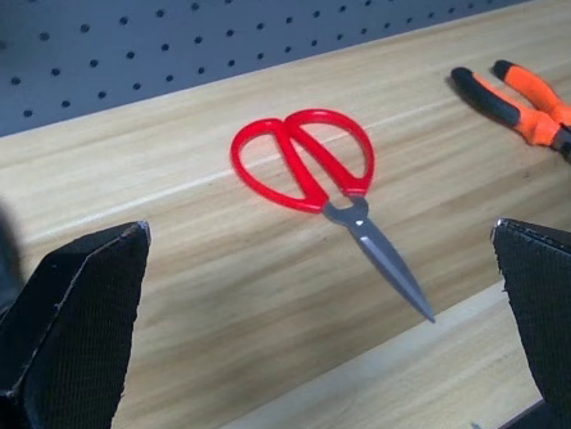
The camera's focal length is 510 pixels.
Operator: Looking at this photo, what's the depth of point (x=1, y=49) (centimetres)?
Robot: It's roughly 31.2 cm from the lens.
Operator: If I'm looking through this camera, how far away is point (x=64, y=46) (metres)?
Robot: It's 0.330 m away.
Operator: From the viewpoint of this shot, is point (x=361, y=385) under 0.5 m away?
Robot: yes
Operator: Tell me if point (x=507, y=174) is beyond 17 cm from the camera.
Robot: yes
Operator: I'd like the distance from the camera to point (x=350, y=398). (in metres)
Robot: Looks like 0.240 m.
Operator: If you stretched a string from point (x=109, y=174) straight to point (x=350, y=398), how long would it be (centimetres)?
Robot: approx 20.9 cm
